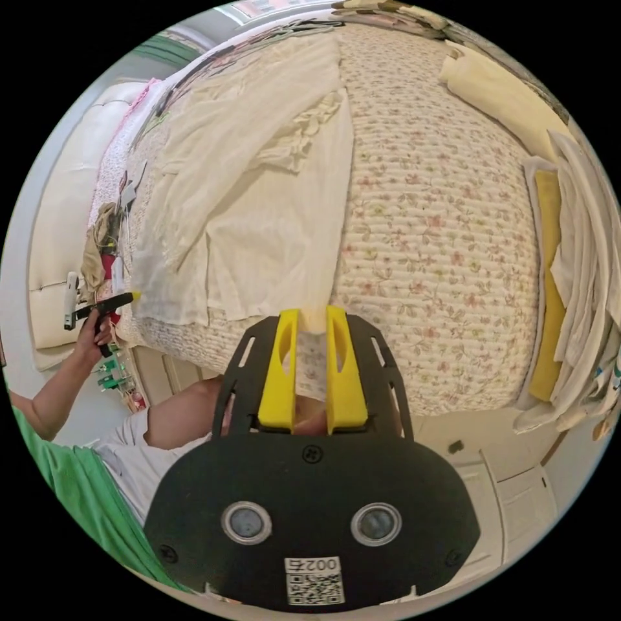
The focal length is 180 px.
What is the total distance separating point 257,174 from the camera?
0.730ft

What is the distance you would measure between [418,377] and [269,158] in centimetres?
36.6

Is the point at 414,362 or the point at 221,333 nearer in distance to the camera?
the point at 414,362

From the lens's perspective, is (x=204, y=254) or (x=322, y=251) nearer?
(x=322, y=251)

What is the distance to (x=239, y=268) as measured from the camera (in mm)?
257

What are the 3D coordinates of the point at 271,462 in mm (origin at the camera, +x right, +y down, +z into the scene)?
(-12, 44, 42)

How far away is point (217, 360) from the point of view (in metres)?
0.32

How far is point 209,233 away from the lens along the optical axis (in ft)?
0.89

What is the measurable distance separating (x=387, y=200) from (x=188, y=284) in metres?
0.37

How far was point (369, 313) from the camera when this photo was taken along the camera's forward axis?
211 mm

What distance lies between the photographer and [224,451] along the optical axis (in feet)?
0.14

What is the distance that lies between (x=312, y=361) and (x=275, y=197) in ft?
0.79

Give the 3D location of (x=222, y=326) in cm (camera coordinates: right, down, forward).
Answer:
(-15.7, 2.2, 29.0)

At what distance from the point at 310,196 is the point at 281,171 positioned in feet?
0.23

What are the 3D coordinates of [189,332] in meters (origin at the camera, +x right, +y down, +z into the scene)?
(-0.263, 0.041, 0.333)

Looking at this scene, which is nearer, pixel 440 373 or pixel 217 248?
pixel 440 373

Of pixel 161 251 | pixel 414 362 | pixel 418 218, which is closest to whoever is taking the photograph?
pixel 418 218

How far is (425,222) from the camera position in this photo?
165 mm

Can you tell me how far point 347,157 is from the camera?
175 millimetres

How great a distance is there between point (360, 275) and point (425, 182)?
142 millimetres

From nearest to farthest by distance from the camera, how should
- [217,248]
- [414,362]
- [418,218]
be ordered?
[418,218]
[414,362]
[217,248]

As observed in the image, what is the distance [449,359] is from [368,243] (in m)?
0.17

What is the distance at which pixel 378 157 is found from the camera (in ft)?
0.54
